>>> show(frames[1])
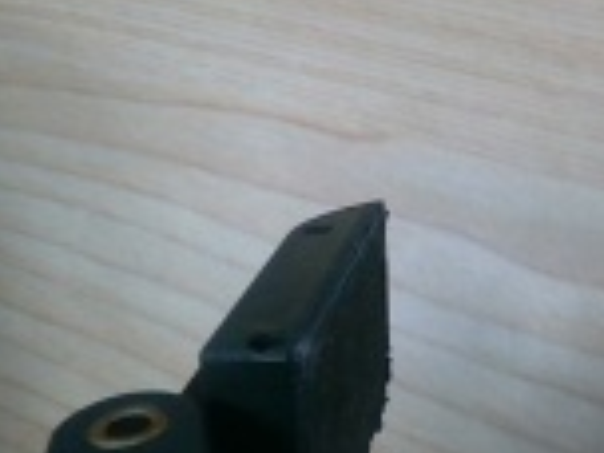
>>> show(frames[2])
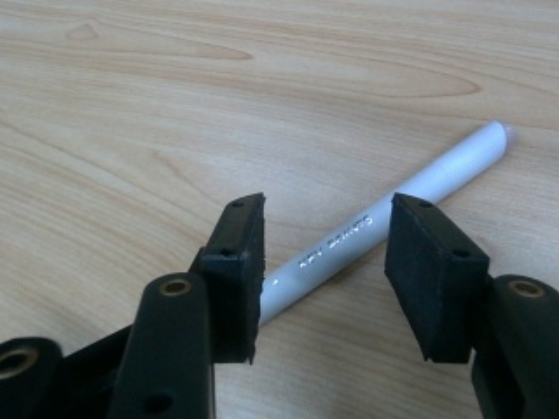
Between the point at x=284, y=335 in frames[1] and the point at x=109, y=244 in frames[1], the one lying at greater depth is the point at x=109, y=244 in frames[1].
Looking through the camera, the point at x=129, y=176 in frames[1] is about 7.2 inches away.
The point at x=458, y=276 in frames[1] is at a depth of 5.9 inches.
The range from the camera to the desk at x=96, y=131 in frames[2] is 7.1 inches.
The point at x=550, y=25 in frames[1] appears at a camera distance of 6.8 inches.
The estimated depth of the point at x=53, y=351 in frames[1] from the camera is 6.6 inches.
